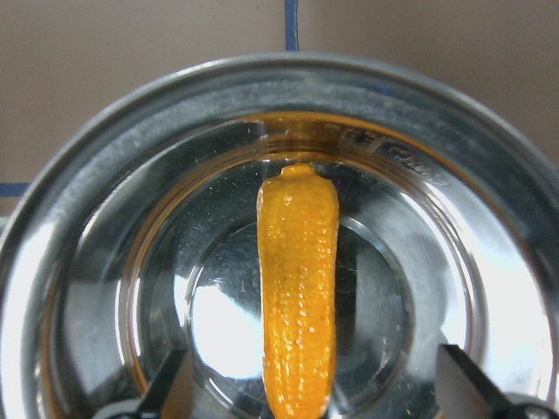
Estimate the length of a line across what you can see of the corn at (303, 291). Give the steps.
True size ≈ 3.7 cm
Edge pixels: (261, 291), (334, 291)
Size in the image = 334 − 261 = 73 px
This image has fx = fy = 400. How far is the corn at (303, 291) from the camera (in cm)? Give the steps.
Depth = focal length × true size ÷ size in the image = 400 × 3.7 ÷ 73 = 20.3 cm
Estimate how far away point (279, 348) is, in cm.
20.6
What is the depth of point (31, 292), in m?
0.166
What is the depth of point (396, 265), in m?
0.240
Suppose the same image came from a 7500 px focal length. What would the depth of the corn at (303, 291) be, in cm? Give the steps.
Depth = focal length × true size ÷ size in the image = 7500 × 3.7 ÷ 73 = 380.1 cm
